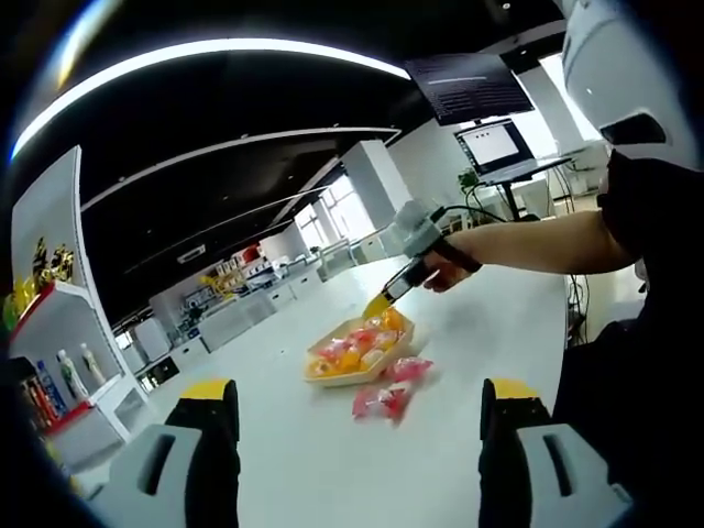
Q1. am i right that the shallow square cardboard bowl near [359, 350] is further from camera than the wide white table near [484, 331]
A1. yes

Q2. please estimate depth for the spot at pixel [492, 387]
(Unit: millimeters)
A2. 84 mm or so.

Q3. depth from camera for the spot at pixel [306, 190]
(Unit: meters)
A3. Roughly 5.37 m from the viewpoint.

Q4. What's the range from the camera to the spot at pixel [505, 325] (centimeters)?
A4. 27 cm.

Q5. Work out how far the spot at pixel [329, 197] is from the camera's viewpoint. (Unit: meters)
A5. Approximately 5.37 m.

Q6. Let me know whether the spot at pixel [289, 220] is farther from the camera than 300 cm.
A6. yes

